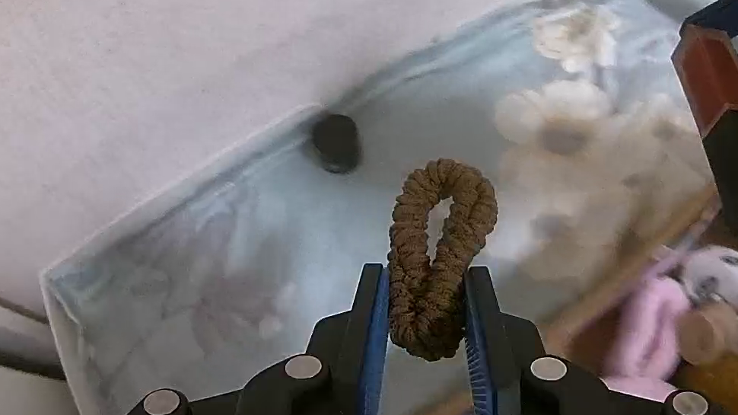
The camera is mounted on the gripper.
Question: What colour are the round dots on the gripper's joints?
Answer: The round dots are a pale greyish white.

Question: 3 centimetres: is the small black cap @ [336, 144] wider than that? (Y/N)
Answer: Y

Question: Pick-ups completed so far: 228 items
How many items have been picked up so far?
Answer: So far, 228 items have been picked up.

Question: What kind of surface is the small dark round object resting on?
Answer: It is resting on a pale blue surface with a floral pattern.

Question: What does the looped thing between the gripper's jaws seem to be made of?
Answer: Braided or knotted cord

